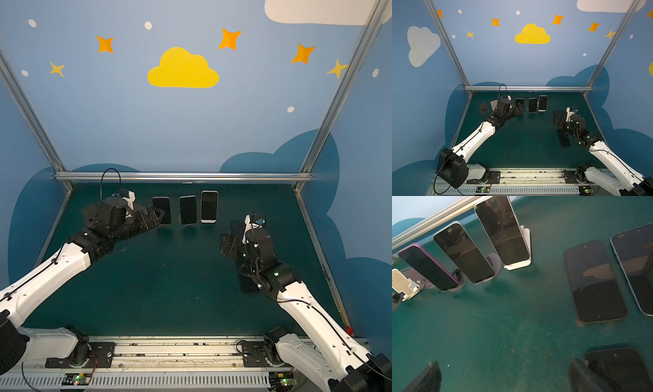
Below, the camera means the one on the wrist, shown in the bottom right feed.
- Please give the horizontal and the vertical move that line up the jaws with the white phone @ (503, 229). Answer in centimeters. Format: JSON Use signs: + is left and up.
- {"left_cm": -0.7, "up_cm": 4.1}
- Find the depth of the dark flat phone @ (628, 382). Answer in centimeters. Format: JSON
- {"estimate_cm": 20.0}
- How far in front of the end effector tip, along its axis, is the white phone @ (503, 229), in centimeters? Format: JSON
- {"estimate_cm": 25.8}
